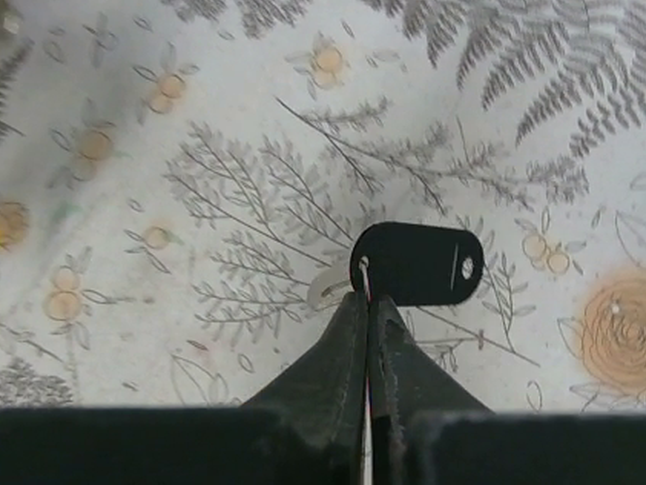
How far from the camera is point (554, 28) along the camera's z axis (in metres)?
0.223

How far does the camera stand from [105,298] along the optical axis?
22.6 centimetres

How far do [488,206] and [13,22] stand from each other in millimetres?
196

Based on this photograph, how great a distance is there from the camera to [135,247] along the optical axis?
22.7cm

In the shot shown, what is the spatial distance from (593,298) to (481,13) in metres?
0.116

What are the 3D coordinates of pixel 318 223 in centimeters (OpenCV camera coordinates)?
(-0.1, -0.7, 22.3)

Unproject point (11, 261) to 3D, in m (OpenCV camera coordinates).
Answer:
(-0.114, 0.007, 0.230)

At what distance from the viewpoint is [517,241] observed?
0.709 feet

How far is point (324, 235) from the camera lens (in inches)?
8.74

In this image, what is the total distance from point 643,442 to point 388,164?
0.195 metres

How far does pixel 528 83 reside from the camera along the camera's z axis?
0.727ft

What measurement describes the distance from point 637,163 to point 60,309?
0.723ft

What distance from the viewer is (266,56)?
0.230m

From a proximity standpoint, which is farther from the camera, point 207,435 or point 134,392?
point 134,392

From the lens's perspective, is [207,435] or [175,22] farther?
[175,22]

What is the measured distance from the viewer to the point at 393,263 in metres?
0.153

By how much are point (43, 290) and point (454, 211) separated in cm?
15.4

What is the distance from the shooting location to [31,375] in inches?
8.86

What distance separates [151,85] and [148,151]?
2.6cm

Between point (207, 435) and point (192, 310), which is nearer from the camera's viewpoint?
point (207, 435)

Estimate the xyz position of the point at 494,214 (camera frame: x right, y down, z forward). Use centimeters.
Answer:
(6.4, -1.1, 21.8)
